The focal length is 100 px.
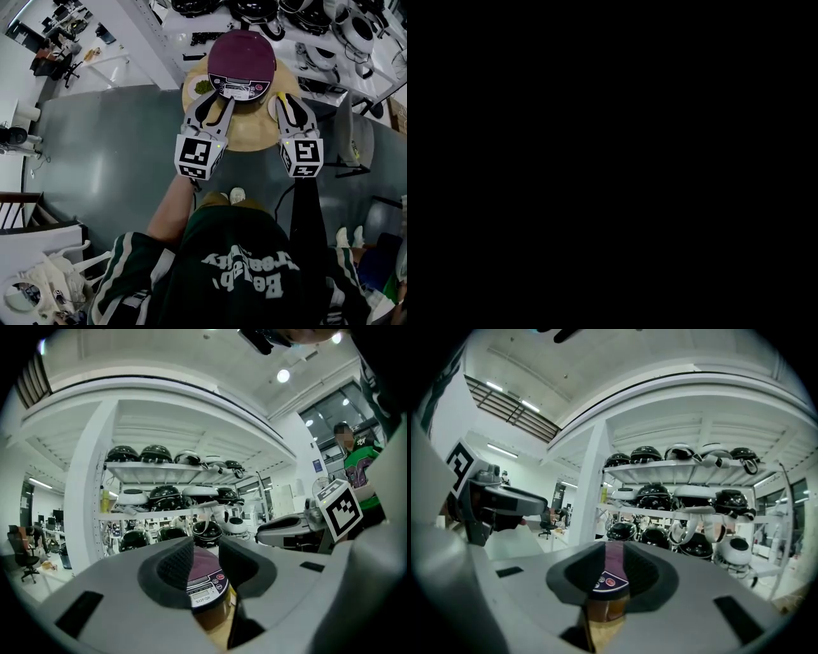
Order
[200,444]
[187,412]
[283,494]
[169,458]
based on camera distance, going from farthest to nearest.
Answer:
[283,494] > [200,444] > [187,412] > [169,458]

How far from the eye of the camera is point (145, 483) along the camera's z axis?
118.5 centimetres

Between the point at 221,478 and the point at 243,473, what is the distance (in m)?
0.367

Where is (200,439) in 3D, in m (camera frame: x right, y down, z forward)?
(-0.068, -1.063, 1.891)

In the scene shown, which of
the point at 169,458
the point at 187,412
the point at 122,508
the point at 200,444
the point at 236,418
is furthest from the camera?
the point at 200,444

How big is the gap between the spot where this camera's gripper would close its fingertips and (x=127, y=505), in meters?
0.764

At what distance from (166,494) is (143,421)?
4.714 feet

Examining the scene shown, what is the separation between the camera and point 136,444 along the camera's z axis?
166.9cm

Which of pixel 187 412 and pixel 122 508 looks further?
pixel 187 412

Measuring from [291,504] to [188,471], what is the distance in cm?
397.9

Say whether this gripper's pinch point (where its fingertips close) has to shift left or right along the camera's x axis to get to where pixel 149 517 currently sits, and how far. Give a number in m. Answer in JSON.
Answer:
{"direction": "left", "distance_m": 0.426}

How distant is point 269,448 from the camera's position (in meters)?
2.003

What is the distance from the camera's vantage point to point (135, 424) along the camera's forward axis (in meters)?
1.221

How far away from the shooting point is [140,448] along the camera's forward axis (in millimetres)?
1810

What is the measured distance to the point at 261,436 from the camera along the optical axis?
1.638 meters

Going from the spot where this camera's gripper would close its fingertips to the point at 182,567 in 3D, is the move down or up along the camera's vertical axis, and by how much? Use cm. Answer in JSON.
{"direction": "down", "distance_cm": 3.2}

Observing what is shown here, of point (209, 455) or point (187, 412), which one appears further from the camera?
point (209, 455)

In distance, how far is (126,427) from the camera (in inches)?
47.61

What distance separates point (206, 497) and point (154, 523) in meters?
4.686

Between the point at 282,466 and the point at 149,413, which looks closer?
the point at 149,413

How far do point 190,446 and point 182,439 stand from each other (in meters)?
0.287

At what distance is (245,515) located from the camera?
5.256 meters

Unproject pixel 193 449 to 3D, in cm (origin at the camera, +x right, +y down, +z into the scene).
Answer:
(-27.9, -97.8, 222.9)

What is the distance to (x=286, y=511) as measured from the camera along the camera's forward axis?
3033mm

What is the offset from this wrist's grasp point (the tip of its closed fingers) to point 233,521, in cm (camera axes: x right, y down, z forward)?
(35.0, 34.5, 103.6)

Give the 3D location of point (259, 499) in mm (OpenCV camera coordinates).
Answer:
(786, 135, 1257)

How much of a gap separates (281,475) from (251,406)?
317.2 centimetres
